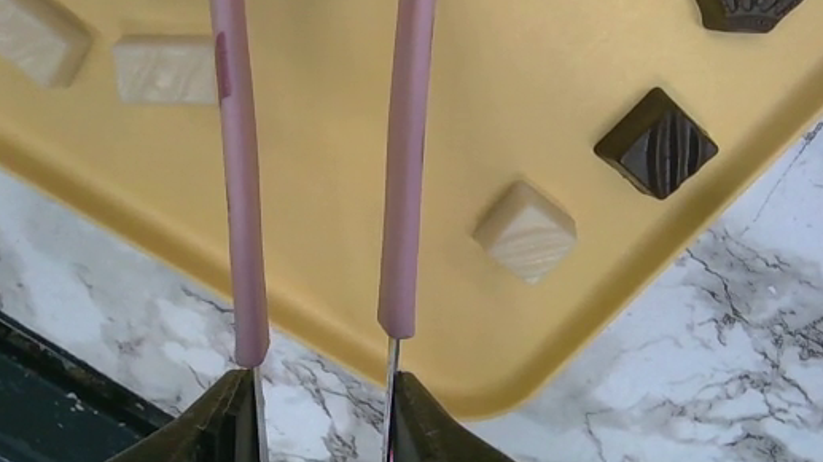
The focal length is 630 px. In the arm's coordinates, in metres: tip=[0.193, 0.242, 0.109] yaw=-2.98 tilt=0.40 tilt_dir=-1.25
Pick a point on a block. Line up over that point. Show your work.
Block: pixel (0, 10)
Going straight down, the gripper lands at: (348, 239)
Offset right in the image: about -0.104 m
Offset up in the image: about 0.081 m
Image right, in the arm's axes = (cos(yaw), sin(yaw)) = (cos(-2.98), sin(-2.98)) = (-0.987, -0.161)
Image up, in the arm's axes = (-sin(yaw), cos(yaw)) = (0.161, -0.987)
Move = offset right * image right + offset up * image up = -0.104 * (-0.987, -0.161) + 0.081 * (0.161, -0.987) = (0.116, -0.063) m
Goal = tip + move = (0.193, 0.242) + (0.116, -0.063) = (0.309, 0.179) m
Length of the move = sqrt(0.116^2 + (-0.063)^2) = 0.132 m
Already lined up (within 0.02 m)? 0.132 >= 0.02, so no
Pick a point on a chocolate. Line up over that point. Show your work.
Chocolate: pixel (655, 145)
Going straight down, the gripper lands at: (348, 239)
Offset right in the image: about 0.098 m
Offset up in the image: about 0.039 m
Image right, in the arm's axes = (cos(yaw), sin(yaw)) = (cos(-2.98), sin(-2.98)) = (-0.987, -0.161)
Image up, in the arm's axes = (-sin(yaw), cos(yaw)) = (0.161, -0.987)
Move = offset right * image right + offset up * image up = 0.098 * (-0.987, -0.161) + 0.039 * (0.161, -0.987) = (-0.090, -0.054) m
Goal = tip + move = (0.193, 0.242) + (-0.090, -0.054) = (0.103, 0.188) m
Length of the move = sqrt((-0.090)^2 + (-0.054)^2) = 0.105 m
Already lined up (within 0.02 m)? 0.105 >= 0.02, so no
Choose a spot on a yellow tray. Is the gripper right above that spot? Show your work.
Yellow tray: pixel (562, 19)
Going straight down, the gripper lands at: (348, 239)
Offset right in the image: about 0.068 m
Offset up in the image: about 0.075 m
Image right, in the arm's axes = (cos(yaw), sin(yaw)) = (cos(-2.98), sin(-2.98)) = (-0.987, -0.161)
Image up, in the arm's axes = (-sin(yaw), cos(yaw)) = (0.161, -0.987)
Move = offset right * image right + offset up * image up = 0.068 * (-0.987, -0.161) + 0.075 * (0.161, -0.987) = (-0.055, -0.085) m
Goal = tip + move = (0.193, 0.242) + (-0.055, -0.085) = (0.138, 0.157) m
Length of the move = sqrt((-0.055)^2 + (-0.085)^2) = 0.101 m
Lined up (within 0.02 m)? 0.101 >= 0.02, so no
